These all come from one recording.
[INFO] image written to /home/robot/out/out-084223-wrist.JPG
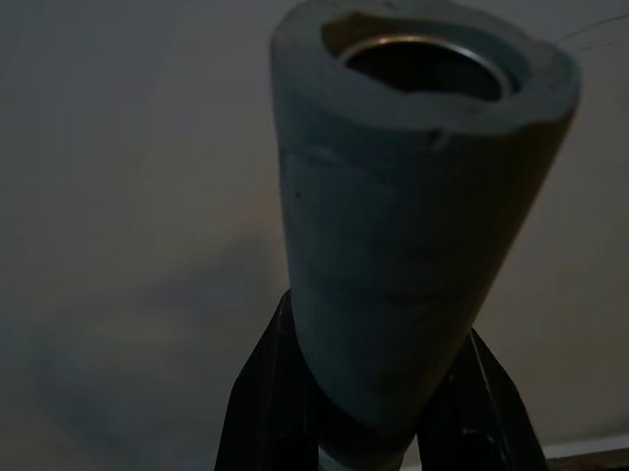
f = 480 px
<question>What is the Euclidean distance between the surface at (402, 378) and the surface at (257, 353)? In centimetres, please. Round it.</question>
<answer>Around 2 cm</answer>
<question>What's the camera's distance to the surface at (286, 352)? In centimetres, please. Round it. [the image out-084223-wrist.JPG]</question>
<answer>Around 7 cm</answer>
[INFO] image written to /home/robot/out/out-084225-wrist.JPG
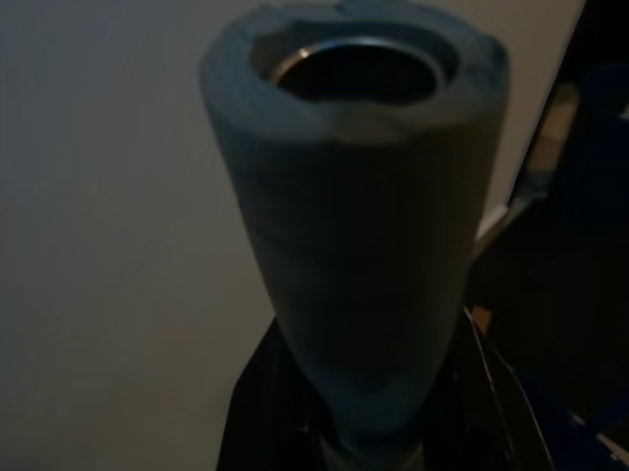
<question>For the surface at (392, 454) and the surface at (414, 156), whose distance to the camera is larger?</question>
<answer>The surface at (392, 454)</answer>
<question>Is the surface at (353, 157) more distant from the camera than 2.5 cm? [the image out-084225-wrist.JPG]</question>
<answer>Yes</answer>
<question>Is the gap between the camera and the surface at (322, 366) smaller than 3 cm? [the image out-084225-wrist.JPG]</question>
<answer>No</answer>
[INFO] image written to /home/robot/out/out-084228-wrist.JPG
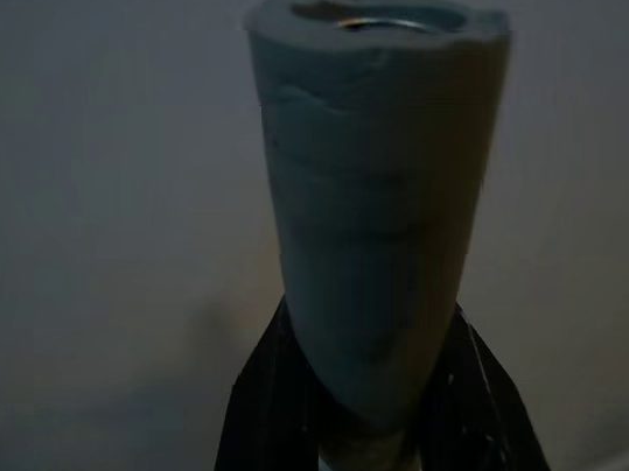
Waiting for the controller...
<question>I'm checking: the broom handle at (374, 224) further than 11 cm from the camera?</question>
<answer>No</answer>
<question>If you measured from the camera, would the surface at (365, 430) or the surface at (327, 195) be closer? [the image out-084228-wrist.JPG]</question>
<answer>The surface at (327, 195)</answer>
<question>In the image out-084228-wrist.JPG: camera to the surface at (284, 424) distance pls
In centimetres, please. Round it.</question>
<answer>Around 6 cm</answer>
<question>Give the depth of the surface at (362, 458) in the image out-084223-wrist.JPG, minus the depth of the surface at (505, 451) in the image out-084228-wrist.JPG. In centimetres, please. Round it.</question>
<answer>2 cm</answer>
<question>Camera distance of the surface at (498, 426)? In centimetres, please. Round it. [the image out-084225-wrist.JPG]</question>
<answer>Around 6 cm</answer>
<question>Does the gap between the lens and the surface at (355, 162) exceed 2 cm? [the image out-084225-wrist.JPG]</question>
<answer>Yes</answer>
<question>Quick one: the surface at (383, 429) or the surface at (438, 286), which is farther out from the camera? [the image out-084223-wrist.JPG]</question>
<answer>The surface at (383, 429)</answer>
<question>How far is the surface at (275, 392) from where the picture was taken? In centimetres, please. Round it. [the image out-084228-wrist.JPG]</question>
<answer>Around 6 cm</answer>
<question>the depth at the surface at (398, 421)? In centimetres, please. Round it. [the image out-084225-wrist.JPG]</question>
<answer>Around 7 cm</answer>
